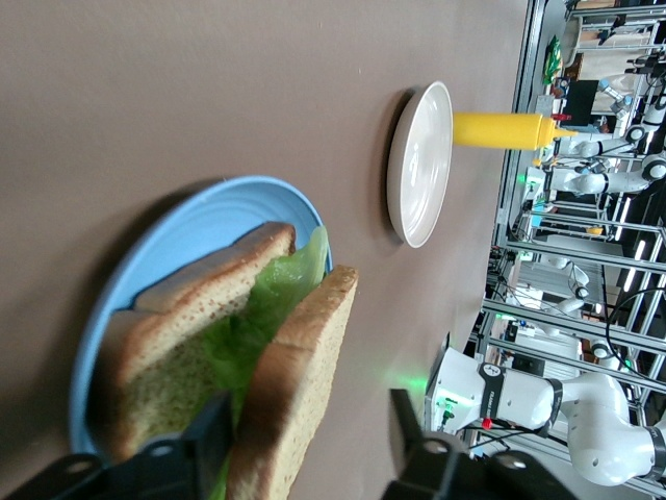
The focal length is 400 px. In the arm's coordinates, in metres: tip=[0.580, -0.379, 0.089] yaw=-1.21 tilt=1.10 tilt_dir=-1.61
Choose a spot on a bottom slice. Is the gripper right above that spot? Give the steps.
Bottom slice: at (165, 348)
Going straight down, the gripper lands at: (308, 405)
Error right in the image ≈ -0.010 m
Error up in the image ≈ 0.011 m
Image right, in the arm's axes = (cos(yaw), sin(yaw)) = (cos(-1.21), sin(-1.21)) = (0.353, -0.936)
Image up, in the arm's axes = (-sin(yaw), cos(yaw)) = (0.936, 0.353)
Move = error right × image right + error up × image up = -0.010 × (0.353, -0.936) + 0.011 × (0.936, 0.353) = (0.007, 0.013) m
Target = tip + move = (0.580, -0.379) + (0.007, 0.013) = (0.587, -0.366) m
Distance to move = √(0.007² + 0.013²) = 0.015 m
Lined up (within 0.02 m)? 0.015 < 0.02, so yes
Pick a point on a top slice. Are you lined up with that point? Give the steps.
Top slice: at (297, 386)
Going straight down, the gripper lands at: (308, 405)
Error right in the image ≈ -0.014 m
Error up in the image ≈ 0.025 m
Image right, in the arm's axes = (cos(yaw), sin(yaw)) = (cos(-1.21), sin(-1.21)) = (0.353, -0.936)
Image up, in the arm's axes = (-sin(yaw), cos(yaw)) = (0.936, 0.353)
Move = error right × image right + error up × image up = -0.014 × (0.353, -0.936) + 0.025 × (0.936, 0.353) = (0.018, 0.022) m
Target = tip + move = (0.580, -0.379) + (0.018, 0.022) = (0.598, -0.357) m
Distance to move = √(0.018² + 0.022²) = 0.028 m
Lined up (within 0.02 m)? 0.028 ≥ 0.02, so no
